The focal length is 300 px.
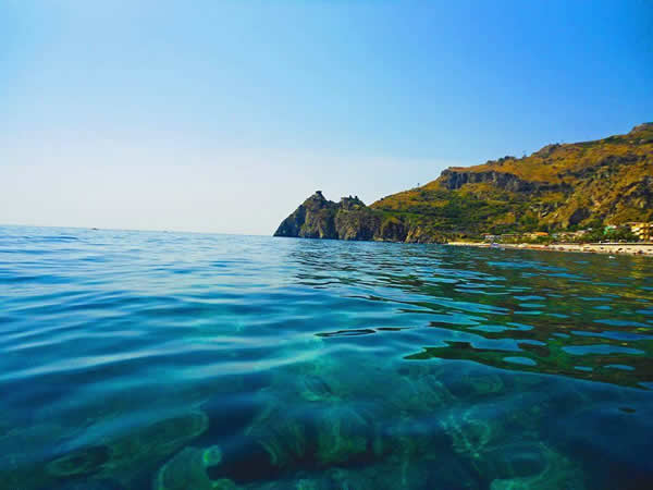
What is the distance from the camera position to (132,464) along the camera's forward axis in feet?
9.55

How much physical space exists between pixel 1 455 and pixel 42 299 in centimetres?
851

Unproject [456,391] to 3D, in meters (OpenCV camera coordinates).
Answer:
(1.99, 2.24, 4.59)

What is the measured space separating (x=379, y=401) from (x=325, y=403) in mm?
763

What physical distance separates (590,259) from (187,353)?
2602 inches

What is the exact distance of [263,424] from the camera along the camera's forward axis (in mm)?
3629

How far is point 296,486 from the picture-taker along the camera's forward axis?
9.01ft

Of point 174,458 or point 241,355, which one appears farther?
point 241,355

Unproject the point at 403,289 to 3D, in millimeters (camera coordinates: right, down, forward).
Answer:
(3575, 2054, 14008)

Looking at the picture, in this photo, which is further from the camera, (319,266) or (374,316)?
(319,266)

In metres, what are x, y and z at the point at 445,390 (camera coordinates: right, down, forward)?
(1.83, 2.23, 4.61)

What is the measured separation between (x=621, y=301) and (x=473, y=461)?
48.5 ft

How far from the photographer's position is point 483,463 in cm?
314

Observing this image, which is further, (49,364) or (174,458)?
(49,364)

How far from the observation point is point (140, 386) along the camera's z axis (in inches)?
175

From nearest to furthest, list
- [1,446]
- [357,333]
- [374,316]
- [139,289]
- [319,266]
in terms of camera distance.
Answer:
[1,446] < [357,333] < [374,316] < [139,289] < [319,266]

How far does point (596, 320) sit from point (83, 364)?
13.1 m

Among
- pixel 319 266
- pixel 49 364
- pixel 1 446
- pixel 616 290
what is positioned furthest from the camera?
pixel 319 266

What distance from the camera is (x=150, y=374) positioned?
190 inches

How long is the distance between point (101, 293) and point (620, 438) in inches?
522

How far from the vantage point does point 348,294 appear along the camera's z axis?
12062 mm

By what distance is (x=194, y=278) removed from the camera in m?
14.6

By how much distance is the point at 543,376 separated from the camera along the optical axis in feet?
17.0
